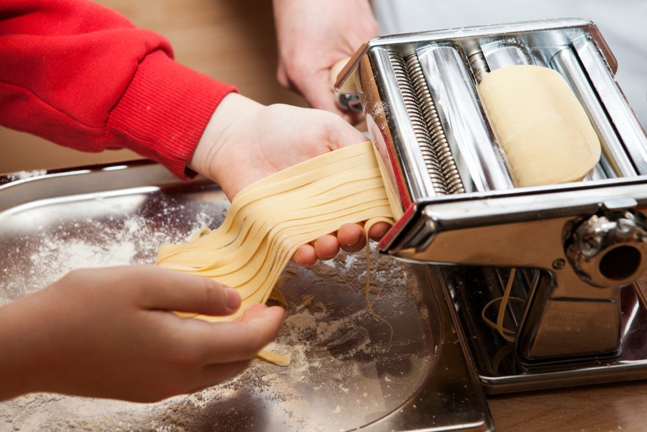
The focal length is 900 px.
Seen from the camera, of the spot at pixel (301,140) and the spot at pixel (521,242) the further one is the spot at pixel (301,140).
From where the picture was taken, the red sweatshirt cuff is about 64 centimetres away.
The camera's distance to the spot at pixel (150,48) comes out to 65 centimetres.
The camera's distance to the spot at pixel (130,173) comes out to 66 centimetres.
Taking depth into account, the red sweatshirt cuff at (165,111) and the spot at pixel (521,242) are 28 centimetres apart.
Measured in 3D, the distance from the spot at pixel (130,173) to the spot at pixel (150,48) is 9 centimetres.
